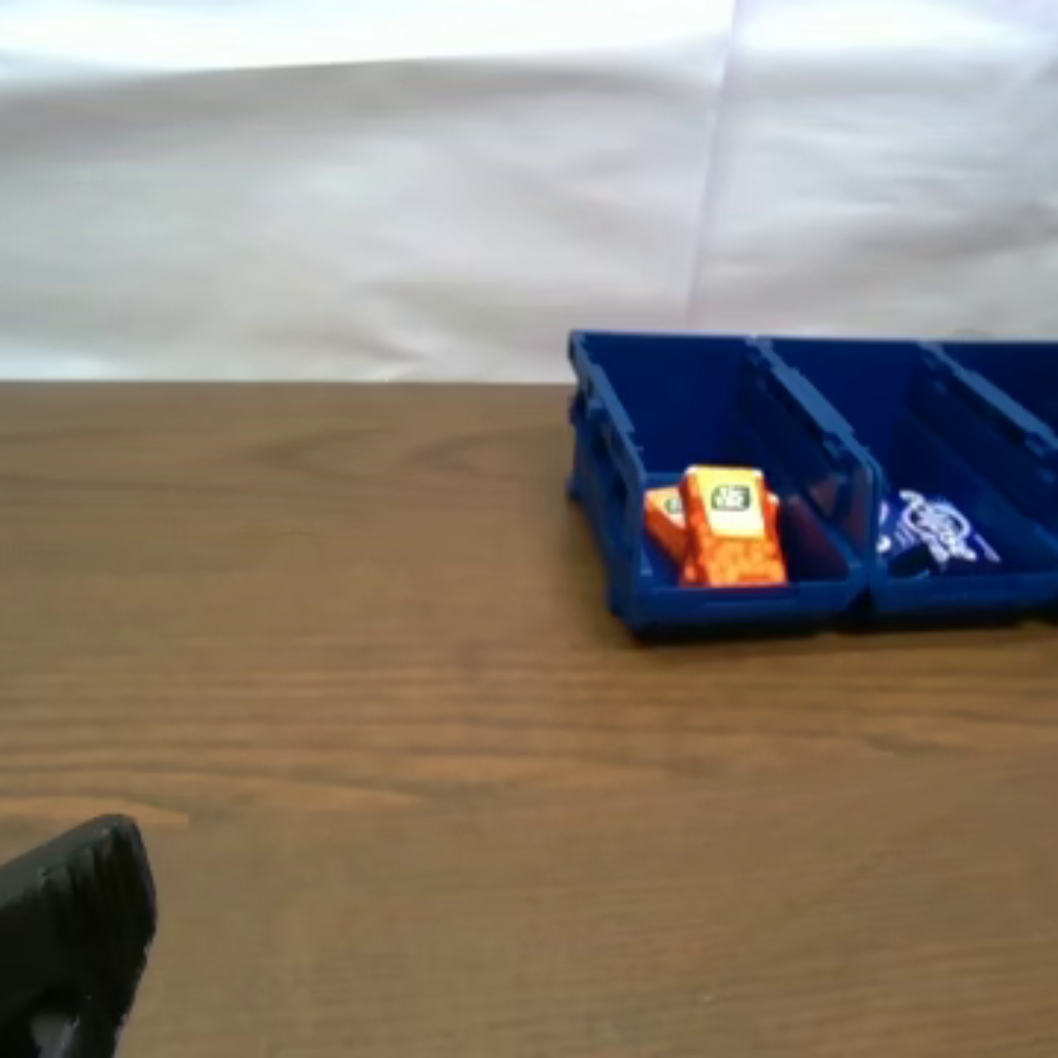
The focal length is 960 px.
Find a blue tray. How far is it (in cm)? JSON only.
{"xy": [1012, 427], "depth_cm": 44.0}
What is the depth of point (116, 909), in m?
0.094
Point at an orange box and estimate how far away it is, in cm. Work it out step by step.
Position in the image: (733, 509)
Edges: (688, 529), (776, 523)
Size in pixels = sqrt((776 - 688)^2 + (529 - 523)^2) = 88 px
Real size: about 3.9 cm
Depth = focal length * real size / size in pixels = 960 * 3.9 / 88 = 42.5 cm
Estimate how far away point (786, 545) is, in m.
0.437
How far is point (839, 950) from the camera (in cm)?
28.7
